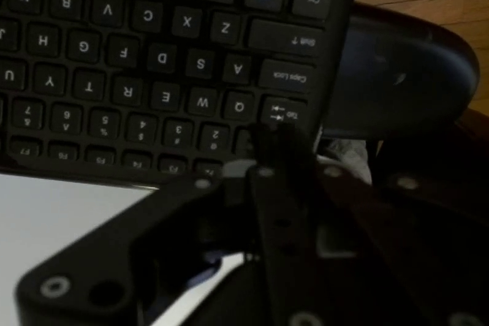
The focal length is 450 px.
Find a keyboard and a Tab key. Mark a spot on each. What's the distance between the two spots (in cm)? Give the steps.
Keyboard: pixel (70, 62), depth ~ 21.9 cm
Tab key: pixel (284, 113), depth ~ 23.2 cm
Difference across the image ~ 11.0 cm
Depth difference = 23.2 - 21.9 = 1.3 cm
Total distance = sqrt(difference across the image**2 + depth difference**2) = sqrt(11.0**2 + 1.3**2) = 11.1 cm
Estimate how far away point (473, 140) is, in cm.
43.3
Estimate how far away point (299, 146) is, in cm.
14.7
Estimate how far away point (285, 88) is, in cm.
22.8
